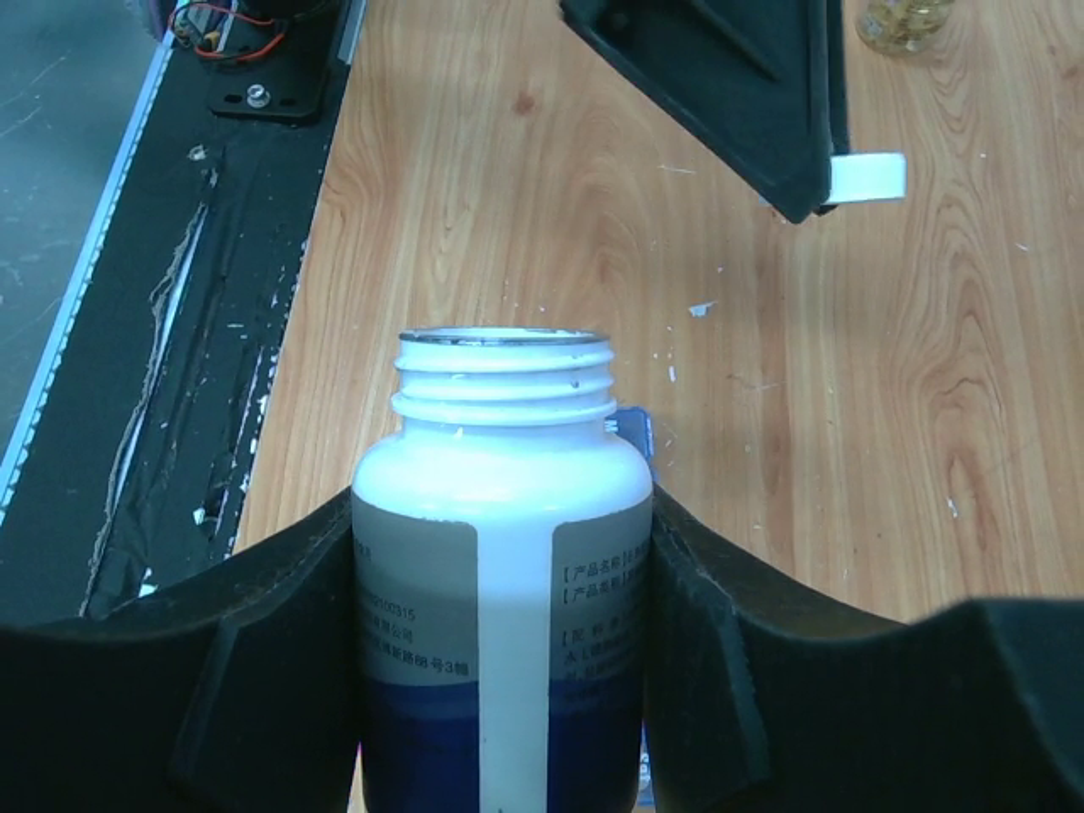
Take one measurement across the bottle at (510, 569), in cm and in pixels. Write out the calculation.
Real size: about 4.4 cm
Endpoints: (358, 569), (644, 569)
Size in pixels = 644 - 358 = 286 px
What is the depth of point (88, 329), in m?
0.36
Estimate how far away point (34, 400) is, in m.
0.34
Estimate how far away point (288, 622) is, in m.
0.09
